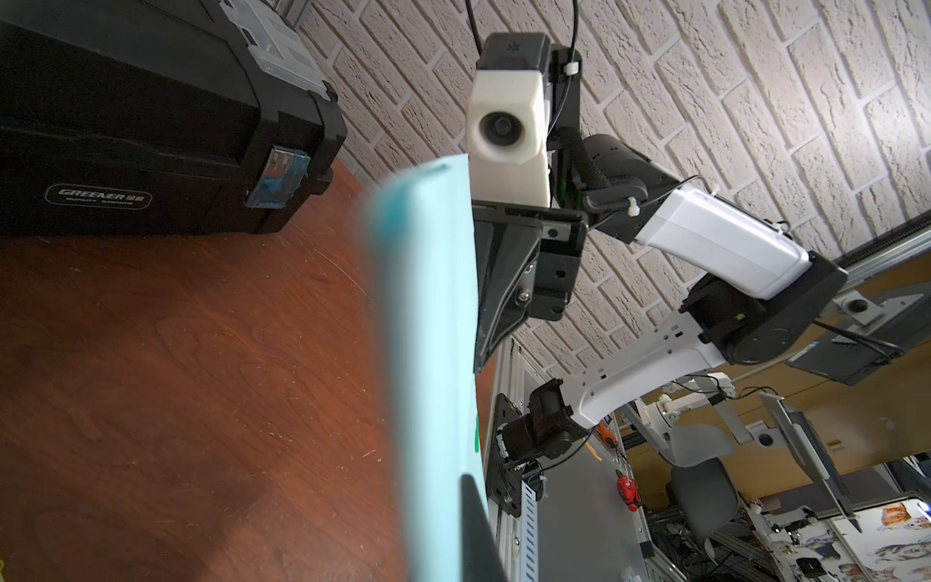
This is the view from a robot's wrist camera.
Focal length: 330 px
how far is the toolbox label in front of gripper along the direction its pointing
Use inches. about 7.4 inches
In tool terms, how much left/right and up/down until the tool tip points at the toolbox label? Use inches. left by 11.1 inches / up by 1.7 inches
